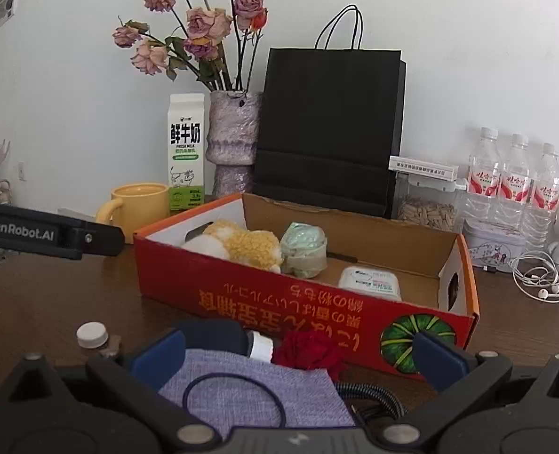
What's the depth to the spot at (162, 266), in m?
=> About 0.331 metres.
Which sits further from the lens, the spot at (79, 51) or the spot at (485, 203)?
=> The spot at (79, 51).
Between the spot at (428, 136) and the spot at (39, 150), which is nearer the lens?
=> The spot at (428, 136).
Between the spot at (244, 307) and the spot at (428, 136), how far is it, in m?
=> About 0.506 metres.
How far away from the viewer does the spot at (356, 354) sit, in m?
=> About 0.270 metres.
